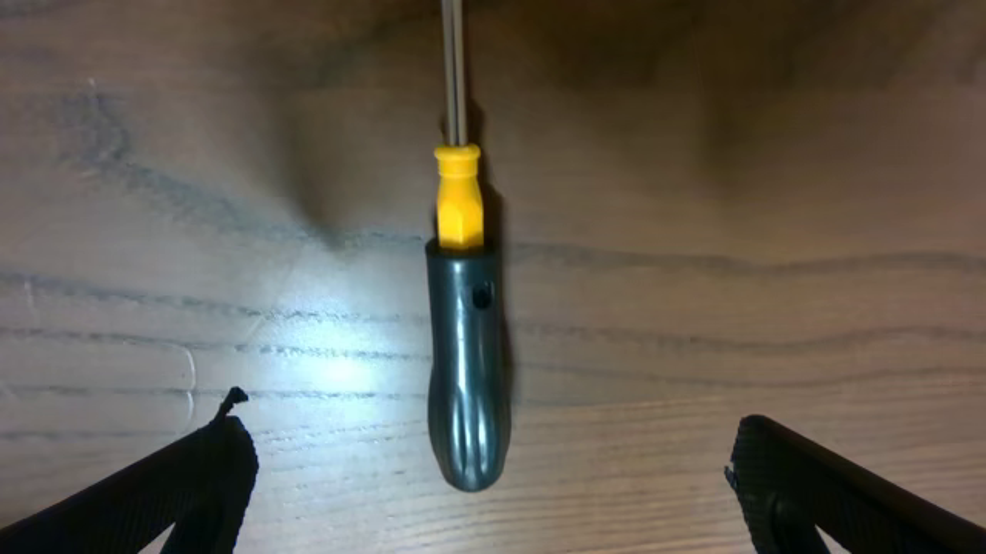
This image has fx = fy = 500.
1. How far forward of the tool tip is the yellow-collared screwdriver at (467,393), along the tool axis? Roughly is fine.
About 0.03 m.
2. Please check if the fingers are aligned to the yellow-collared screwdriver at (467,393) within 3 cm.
yes
